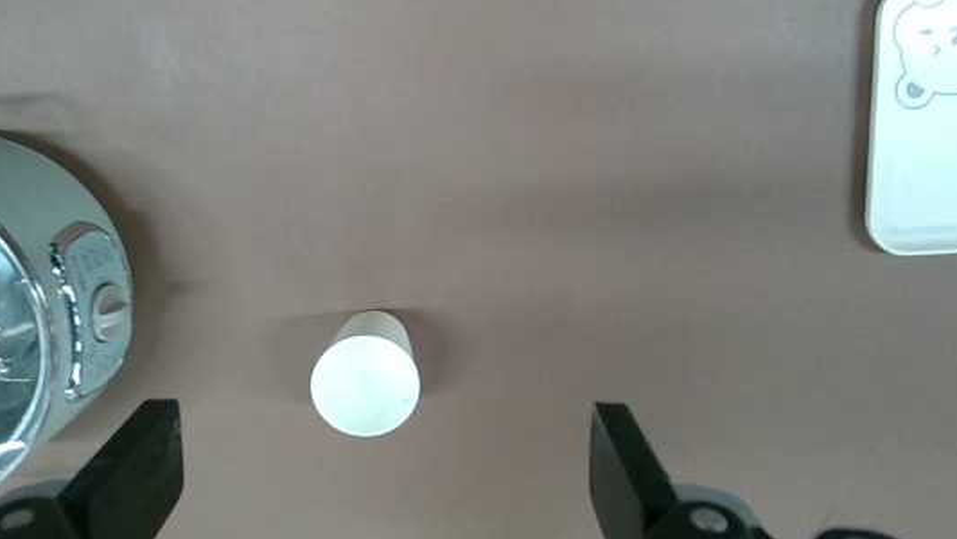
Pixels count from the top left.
Question: By how much should the gripper move forward to bring its tips level with the cup (inches)? Tell me briefly.
Answer: 12.6 in or so.

Question: How far should the hand move laterally to line up with the cup (inches)? Tell me briefly.
Answer: About 1.3 in to the left.

